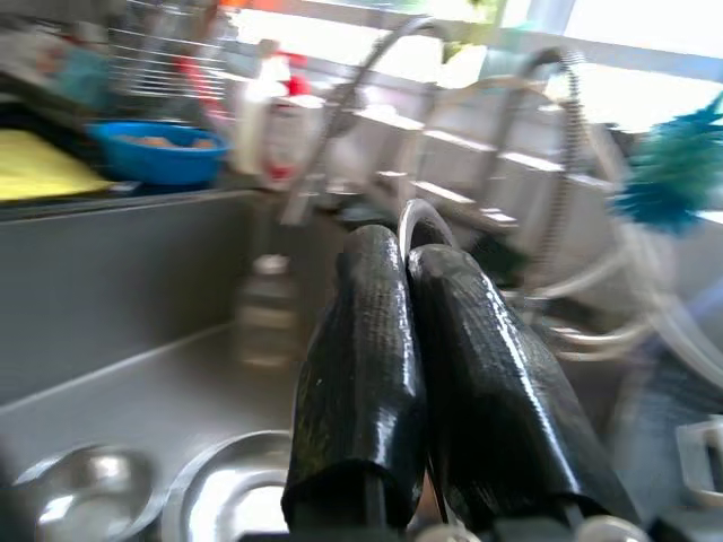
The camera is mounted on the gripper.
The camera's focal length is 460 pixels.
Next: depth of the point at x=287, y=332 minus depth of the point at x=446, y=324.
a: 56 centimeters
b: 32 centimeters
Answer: a
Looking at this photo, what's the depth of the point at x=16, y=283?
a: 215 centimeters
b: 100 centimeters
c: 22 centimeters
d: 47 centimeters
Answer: d
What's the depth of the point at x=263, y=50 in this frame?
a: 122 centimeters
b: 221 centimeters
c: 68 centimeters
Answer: c
